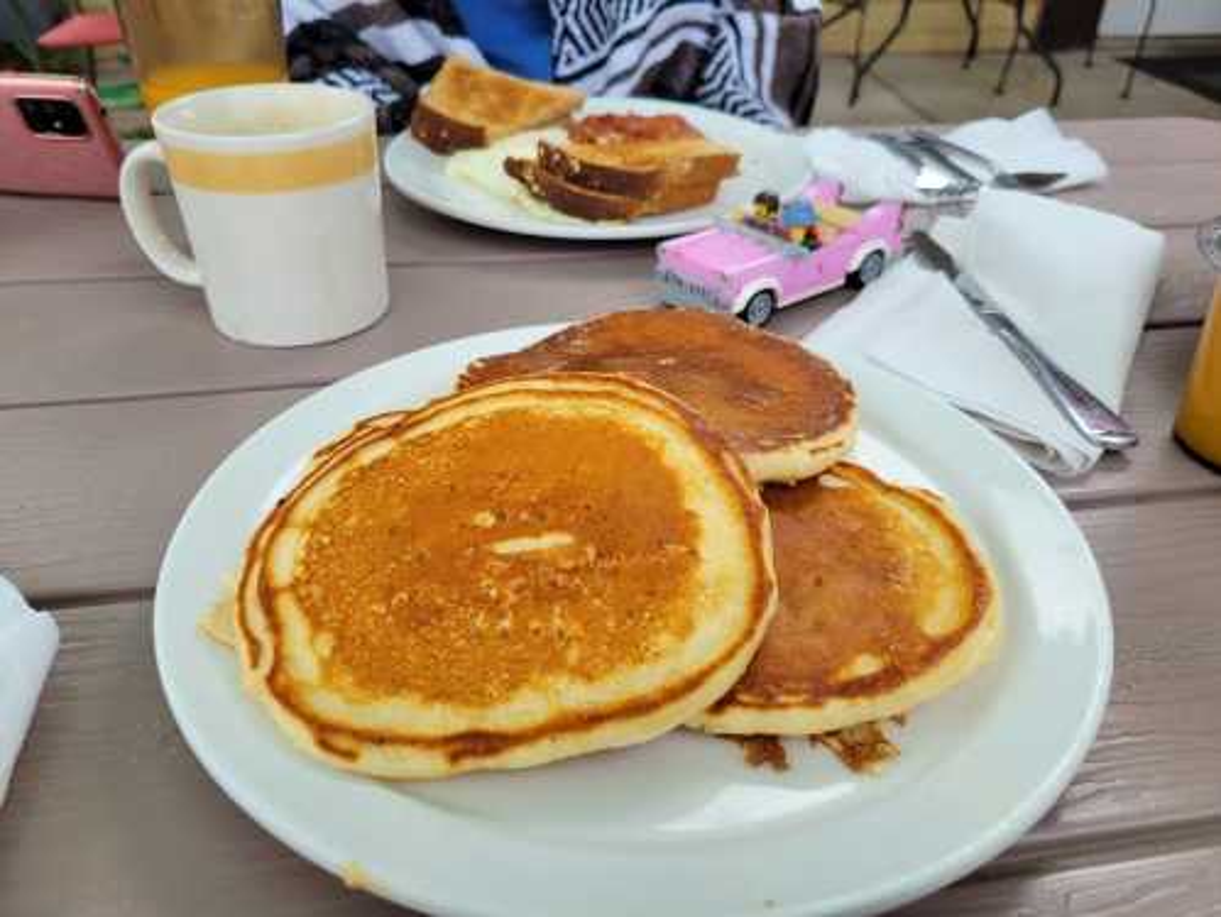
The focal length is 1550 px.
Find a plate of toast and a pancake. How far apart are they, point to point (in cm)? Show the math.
Plate of toast: at (581, 157), depth: about 78.0 cm
Pancake: at (505, 580), depth: about 46.9 cm
Gap across the image: about 18.9 cm
Depth gap = 78.0 - 46.9 = 31.1 cm
Straight-line distance = sqrt(gap across the image^2 + depth gap^2) = sqrt(18.9^2 + 31.1^2) = 36.4 cm
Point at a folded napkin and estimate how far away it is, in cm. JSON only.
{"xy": [1038, 292], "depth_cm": 68.3}
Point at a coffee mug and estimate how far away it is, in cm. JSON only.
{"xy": [267, 209], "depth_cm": 62.5}
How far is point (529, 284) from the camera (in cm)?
71.8
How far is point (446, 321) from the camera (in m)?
0.682
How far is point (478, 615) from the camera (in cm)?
46.3
